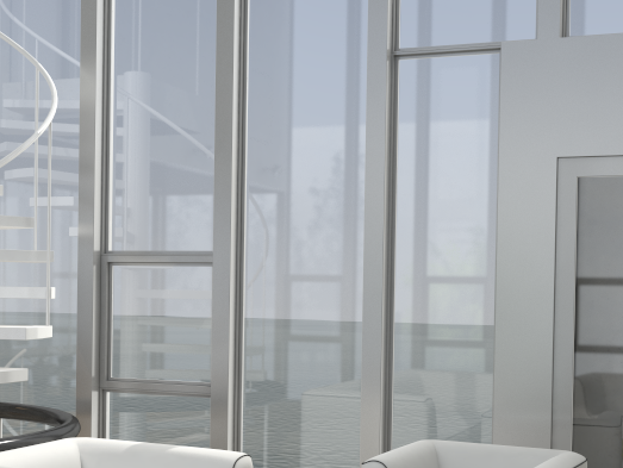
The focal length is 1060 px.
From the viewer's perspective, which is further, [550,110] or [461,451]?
[550,110]

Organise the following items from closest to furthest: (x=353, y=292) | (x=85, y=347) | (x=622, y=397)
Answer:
(x=622, y=397), (x=353, y=292), (x=85, y=347)

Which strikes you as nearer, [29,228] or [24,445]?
[24,445]

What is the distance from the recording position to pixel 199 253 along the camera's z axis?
621 cm

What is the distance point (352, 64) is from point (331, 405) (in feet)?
6.21

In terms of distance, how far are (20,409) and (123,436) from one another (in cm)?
62

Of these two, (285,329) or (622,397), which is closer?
(622,397)

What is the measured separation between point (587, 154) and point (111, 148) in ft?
9.38

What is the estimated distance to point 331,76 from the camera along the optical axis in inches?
235

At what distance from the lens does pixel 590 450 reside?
205 inches

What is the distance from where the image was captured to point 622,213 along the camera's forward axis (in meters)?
5.24

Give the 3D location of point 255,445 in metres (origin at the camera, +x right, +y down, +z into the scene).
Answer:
(-0.32, 1.22, 6.01)

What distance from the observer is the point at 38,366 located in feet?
21.7

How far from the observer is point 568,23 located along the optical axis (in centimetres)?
548

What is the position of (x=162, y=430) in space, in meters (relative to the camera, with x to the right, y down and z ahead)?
(-0.89, 1.17, 6.25)

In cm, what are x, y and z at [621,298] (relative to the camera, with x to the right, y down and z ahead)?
(154, 32, 521)

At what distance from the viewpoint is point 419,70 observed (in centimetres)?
577

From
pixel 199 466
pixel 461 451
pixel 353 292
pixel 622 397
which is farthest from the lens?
pixel 353 292

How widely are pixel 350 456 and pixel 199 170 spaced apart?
1881 millimetres

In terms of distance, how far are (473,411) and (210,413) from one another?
1.57m

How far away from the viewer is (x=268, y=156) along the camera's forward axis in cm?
608

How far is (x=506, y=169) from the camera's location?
17.8ft

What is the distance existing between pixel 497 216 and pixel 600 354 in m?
0.90
